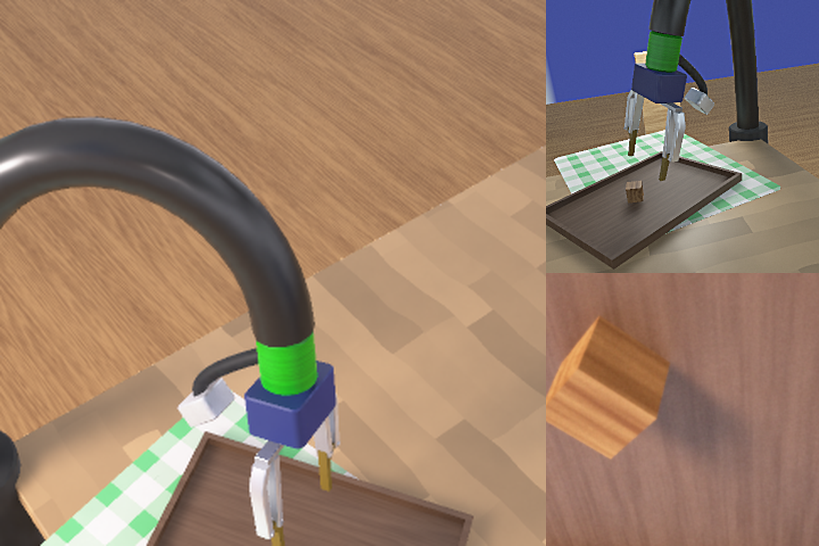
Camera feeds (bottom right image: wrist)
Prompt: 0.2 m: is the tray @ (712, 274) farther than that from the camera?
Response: no

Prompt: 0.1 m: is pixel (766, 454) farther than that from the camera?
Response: yes

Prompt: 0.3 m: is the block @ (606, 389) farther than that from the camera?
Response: no

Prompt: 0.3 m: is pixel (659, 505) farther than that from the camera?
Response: no

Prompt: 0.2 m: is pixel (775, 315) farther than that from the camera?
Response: no

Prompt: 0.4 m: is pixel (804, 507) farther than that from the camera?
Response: no

